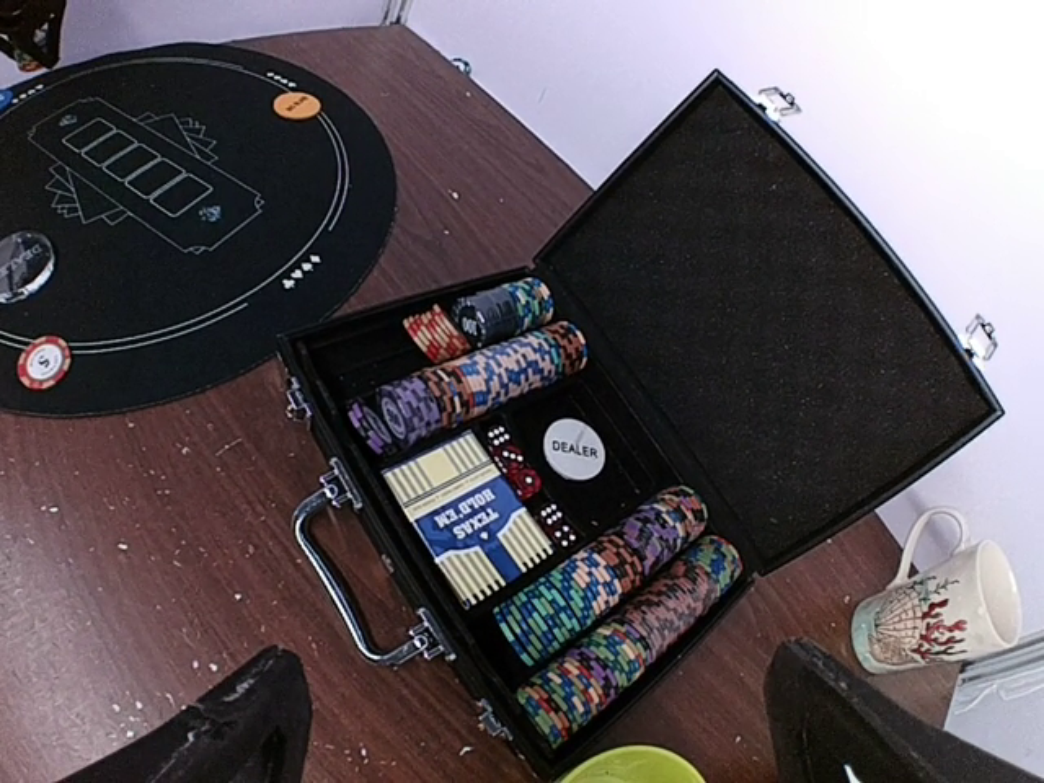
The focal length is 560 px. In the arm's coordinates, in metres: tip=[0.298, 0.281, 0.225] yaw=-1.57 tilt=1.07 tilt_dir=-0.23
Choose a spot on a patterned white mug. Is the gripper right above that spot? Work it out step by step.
Patterned white mug: at (958, 610)
Going straight down, the gripper lands at: (380, 705)
Offset right in the image ≈ 0.392 m
Offset up in the image ≈ 0.028 m
Image right, in the arm's axes = (cos(yaw), sin(yaw)) = (cos(-1.57), sin(-1.57)) = (0.001, -1.000)
Image up, in the arm's axes = (-sin(yaw), cos(yaw)) = (1.000, 0.001)
Move = offset right · image right + offset up · image up = 0.392 · (0.001, -1.000) + 0.028 · (1.000, 0.001) = (0.028, -0.392) m
Target = tip + move = (0.298, 0.281) + (0.028, -0.392) = (0.326, -0.111) m
Length of the move = √(0.028² + (-0.392)²) = 0.393 m
Lined up (within 0.02 m)? 0.393 ≥ 0.02, so no
